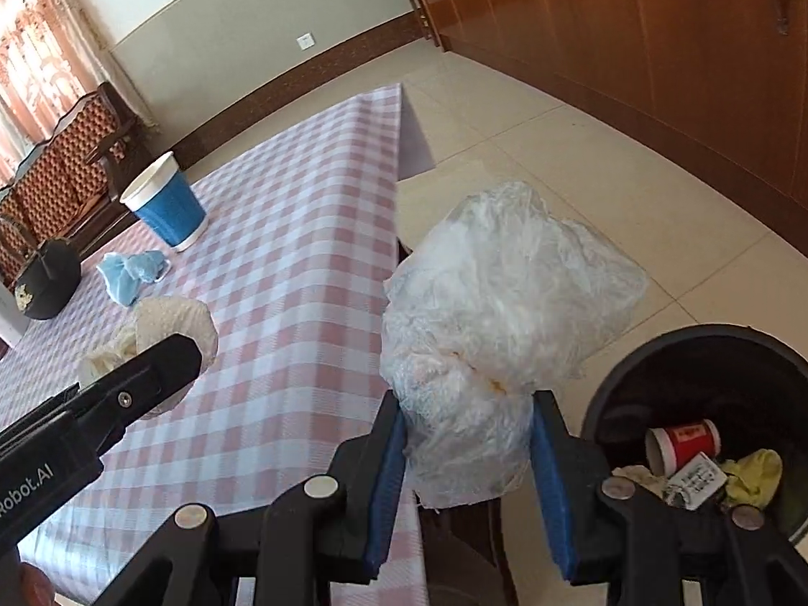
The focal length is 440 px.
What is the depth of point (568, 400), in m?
0.653
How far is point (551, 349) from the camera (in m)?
0.107
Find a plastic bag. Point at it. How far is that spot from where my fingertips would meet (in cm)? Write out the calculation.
Where the fingertips would meet: pixel (469, 410), depth ≈ 12.9 cm
Plastic bag: pixel (506, 295), depth ≈ 10.7 cm
Forward = object depth − fingertip depth = 10.7 − 12.9 = -2.2 cm
Right of the fingertips ≈ 0.9 cm
Down from the fingertips ≈ -3.5 cm
Total distance = √(forward² + right² + down²) = √((-2.2)² + 0.9² + (-3.5)²) = 4.2 cm
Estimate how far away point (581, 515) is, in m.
0.073
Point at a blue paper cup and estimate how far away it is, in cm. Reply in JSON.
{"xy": [159, 197], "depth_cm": 33.4}
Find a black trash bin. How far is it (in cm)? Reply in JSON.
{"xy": [738, 379], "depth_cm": 40.3}
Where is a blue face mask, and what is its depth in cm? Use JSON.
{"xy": [123, 272], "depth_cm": 33.7}
